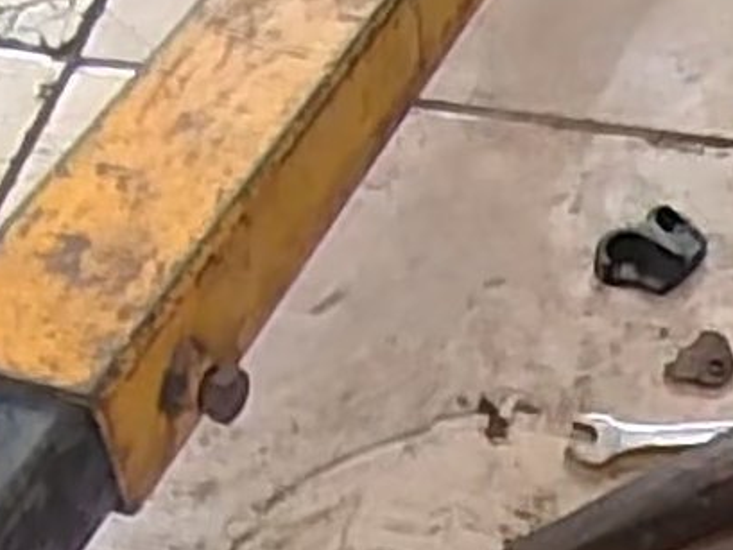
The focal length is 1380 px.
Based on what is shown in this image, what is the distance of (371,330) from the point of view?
2.152 ft

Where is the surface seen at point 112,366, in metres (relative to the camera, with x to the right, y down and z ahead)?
(-0.079, 0.029, 0.438)

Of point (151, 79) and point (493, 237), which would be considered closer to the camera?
point (151, 79)

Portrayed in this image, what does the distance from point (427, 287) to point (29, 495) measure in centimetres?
28.4

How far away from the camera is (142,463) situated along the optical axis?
1.530ft

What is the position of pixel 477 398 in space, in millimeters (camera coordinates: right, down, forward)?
(51, 56, 629)

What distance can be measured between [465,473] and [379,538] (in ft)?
0.157

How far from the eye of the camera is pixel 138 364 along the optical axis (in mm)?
445

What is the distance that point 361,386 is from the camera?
63.1 cm

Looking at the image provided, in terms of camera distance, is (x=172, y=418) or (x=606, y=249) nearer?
(x=172, y=418)

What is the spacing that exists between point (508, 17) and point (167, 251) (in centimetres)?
37.9

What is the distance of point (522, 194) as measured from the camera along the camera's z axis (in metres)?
0.713

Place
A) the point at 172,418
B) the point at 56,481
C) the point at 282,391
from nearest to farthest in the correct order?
1. the point at 56,481
2. the point at 172,418
3. the point at 282,391

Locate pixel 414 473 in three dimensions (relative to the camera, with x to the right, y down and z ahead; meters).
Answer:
(0.021, 0.087, 0.603)

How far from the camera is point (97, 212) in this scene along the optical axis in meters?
0.477

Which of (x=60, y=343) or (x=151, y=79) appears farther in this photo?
(x=151, y=79)

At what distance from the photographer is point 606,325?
656 mm

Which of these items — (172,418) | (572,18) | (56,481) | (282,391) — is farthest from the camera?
(572,18)

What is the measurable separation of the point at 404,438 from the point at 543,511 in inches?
2.76

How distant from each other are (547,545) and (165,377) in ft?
0.588

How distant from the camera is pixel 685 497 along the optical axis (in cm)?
55.0

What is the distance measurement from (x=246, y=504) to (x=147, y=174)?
172 millimetres

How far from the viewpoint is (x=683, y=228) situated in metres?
0.683
